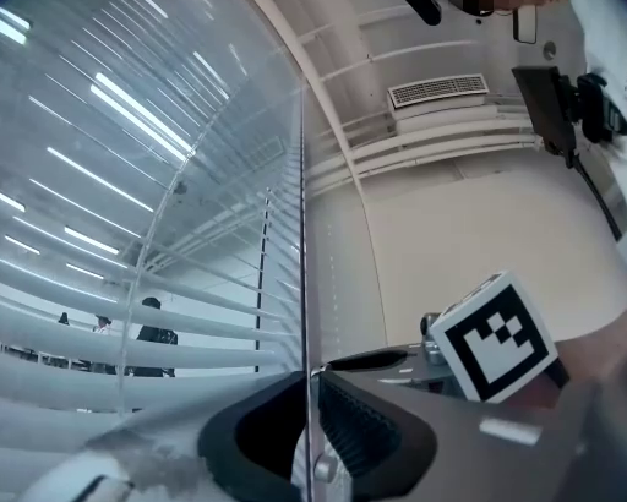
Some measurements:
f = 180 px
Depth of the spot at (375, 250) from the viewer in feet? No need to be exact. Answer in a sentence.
I'd estimate 5 feet.
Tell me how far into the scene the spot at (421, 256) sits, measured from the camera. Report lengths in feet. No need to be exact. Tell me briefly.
About 5 feet from the camera.
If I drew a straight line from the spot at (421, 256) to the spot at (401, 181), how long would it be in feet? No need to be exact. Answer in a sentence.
My estimate is 3 feet.
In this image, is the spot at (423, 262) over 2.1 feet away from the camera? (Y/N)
Y
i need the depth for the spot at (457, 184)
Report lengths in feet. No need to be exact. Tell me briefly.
Looks like 5 feet.
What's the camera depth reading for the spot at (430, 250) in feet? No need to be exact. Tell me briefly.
Looks like 5 feet.
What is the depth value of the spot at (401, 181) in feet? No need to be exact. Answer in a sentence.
The camera is 6 feet from the spot at (401, 181).
